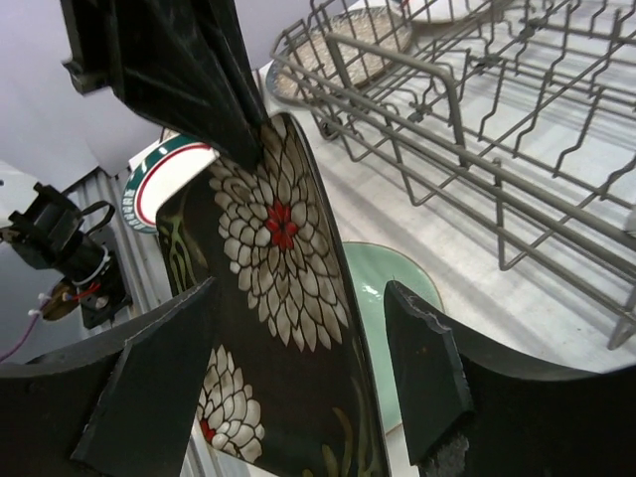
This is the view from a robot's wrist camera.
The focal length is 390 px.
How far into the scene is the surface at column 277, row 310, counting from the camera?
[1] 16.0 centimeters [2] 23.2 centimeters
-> 2
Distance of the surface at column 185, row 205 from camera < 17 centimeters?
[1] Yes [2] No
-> 2
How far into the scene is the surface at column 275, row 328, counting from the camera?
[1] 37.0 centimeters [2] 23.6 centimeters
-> 2
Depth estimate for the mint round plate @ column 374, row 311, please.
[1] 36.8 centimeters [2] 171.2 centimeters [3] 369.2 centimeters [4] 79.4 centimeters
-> 1
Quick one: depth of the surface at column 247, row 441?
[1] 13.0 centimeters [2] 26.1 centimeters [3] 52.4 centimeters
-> 2
